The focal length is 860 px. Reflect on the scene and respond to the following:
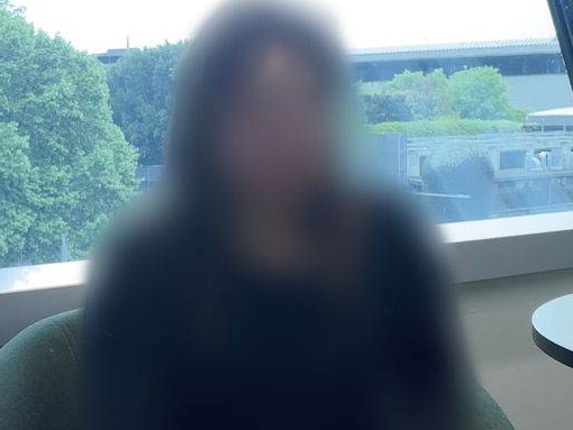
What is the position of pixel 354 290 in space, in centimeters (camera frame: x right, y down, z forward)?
(9, 10, 119)

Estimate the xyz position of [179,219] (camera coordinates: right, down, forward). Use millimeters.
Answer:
(-143, 6, 1142)

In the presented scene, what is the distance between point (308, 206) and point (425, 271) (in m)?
0.19

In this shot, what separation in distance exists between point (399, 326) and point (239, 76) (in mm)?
401

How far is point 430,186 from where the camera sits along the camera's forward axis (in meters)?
3.28

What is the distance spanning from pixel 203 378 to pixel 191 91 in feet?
1.26

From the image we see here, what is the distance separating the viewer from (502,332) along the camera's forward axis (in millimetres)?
2240

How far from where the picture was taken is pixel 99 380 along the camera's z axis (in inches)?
45.1

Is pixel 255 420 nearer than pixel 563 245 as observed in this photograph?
Yes

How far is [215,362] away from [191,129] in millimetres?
311

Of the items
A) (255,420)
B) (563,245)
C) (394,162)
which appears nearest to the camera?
(255,420)

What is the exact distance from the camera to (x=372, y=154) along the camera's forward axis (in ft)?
4.81

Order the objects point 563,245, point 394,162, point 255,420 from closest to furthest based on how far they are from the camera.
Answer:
point 255,420
point 563,245
point 394,162

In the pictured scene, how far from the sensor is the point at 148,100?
2.55 metres

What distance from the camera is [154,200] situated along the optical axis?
1158 mm

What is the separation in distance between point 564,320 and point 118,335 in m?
0.79

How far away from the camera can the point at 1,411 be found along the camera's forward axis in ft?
3.64

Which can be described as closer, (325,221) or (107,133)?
(325,221)

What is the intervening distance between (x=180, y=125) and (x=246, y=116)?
9cm

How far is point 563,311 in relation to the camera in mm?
1564

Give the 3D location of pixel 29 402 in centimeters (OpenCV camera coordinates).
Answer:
(-35, 26, 117)

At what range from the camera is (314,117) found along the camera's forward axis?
1182mm

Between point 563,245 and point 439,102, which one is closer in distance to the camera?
point 563,245
